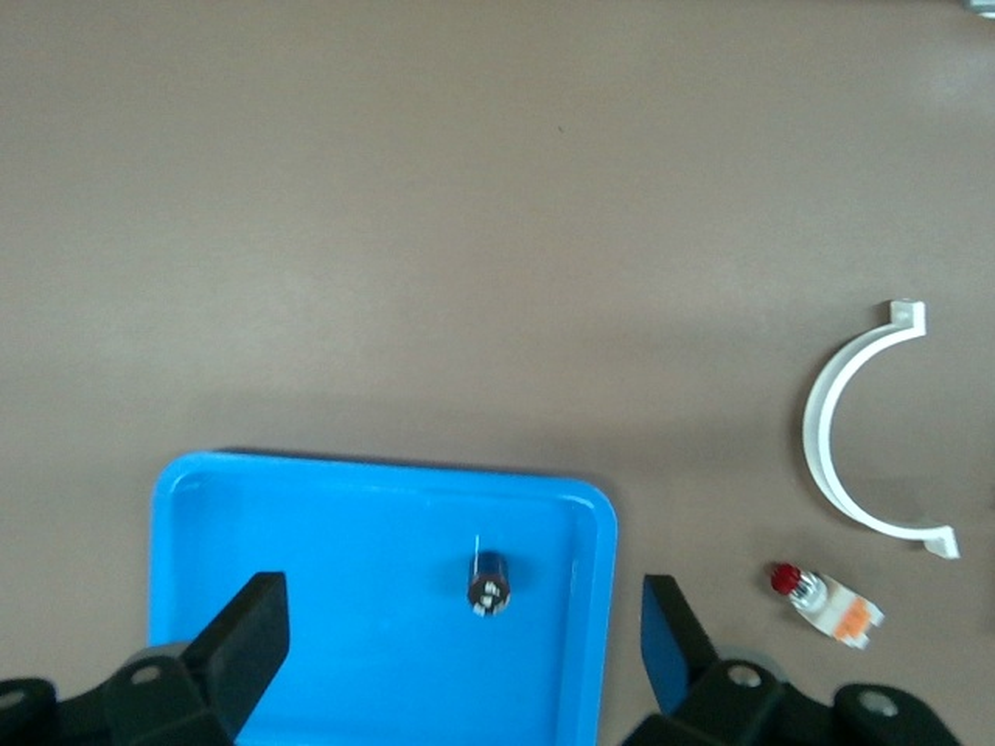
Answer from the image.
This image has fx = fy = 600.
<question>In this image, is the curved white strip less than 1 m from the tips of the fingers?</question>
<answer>Yes</answer>
